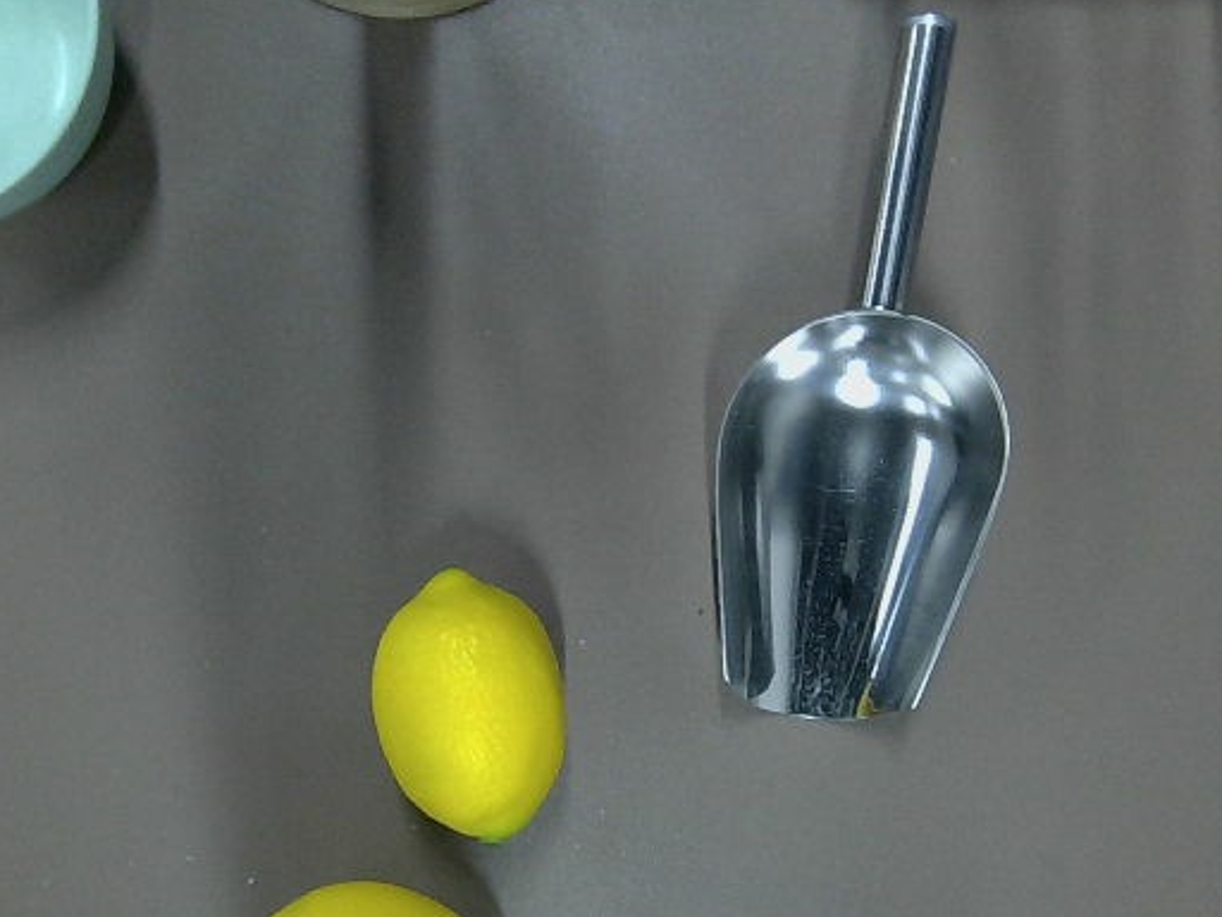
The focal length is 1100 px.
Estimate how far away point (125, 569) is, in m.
0.412
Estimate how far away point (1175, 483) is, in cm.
40.9
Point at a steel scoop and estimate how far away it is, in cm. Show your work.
Location: (862, 536)
Opposite edges: (783, 338), (1007, 419)
Apparent span = sqrt((1007 - 783)**2 + (419 - 338)**2) = 238 px
Physical span ~ 7.9 cm
Distance = focal length * physical span / apparent span = 1100 * 7.9 / 238 = 36.5 cm
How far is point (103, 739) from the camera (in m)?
0.413
